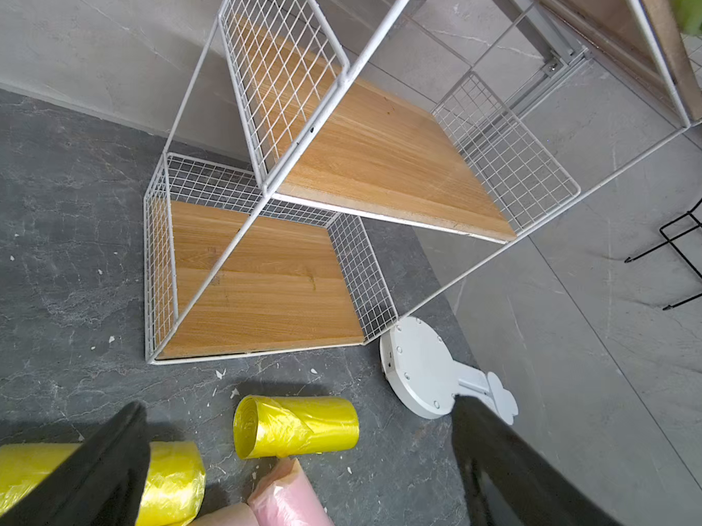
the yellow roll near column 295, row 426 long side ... 13.3 centimeters
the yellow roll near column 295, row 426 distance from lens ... 32.9 centimeters
